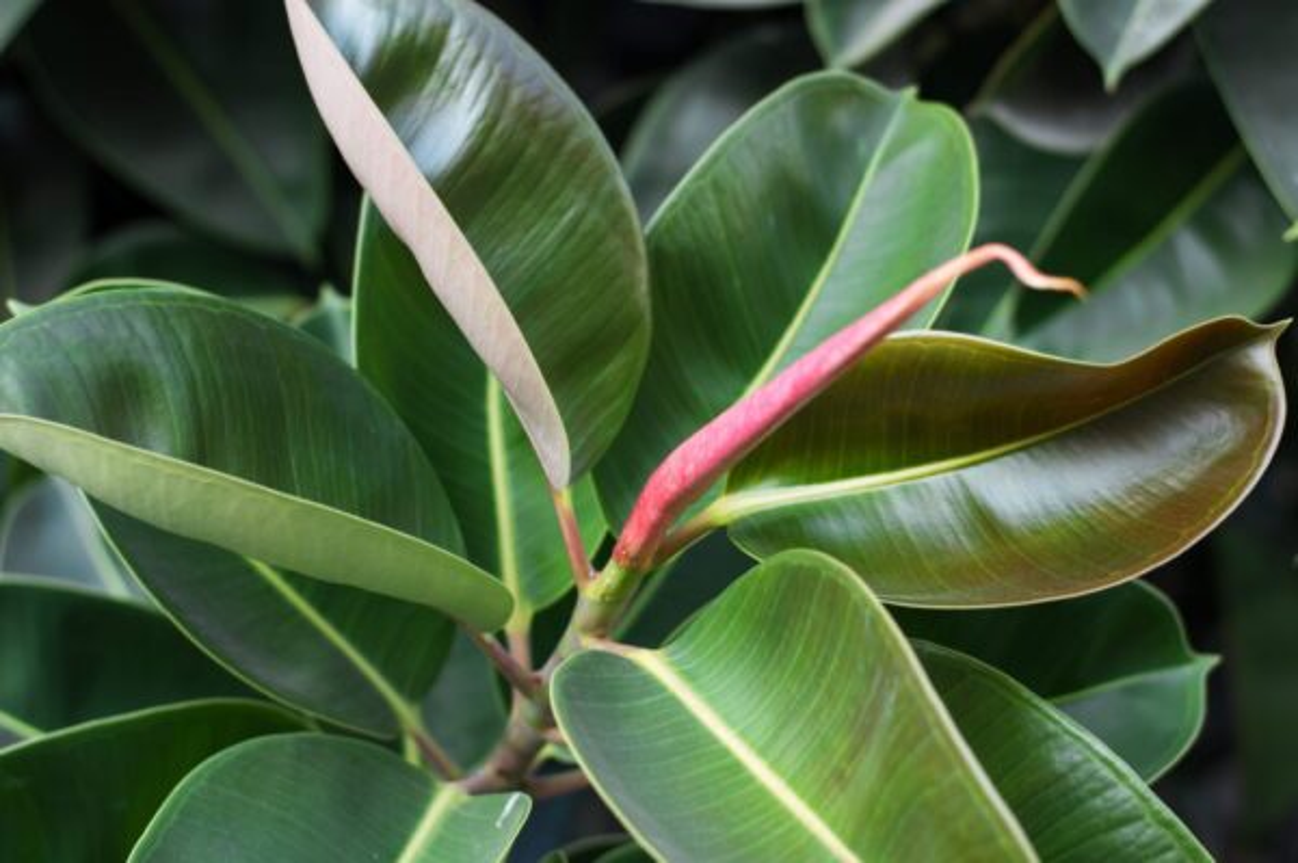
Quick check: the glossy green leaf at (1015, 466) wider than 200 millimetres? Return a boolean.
false
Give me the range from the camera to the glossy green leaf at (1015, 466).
About 58.5 centimetres.
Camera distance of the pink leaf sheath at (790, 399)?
Roughly 51.0 centimetres from the viewpoint.
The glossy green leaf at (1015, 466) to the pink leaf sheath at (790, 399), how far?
About 10.1 centimetres, straight-line.
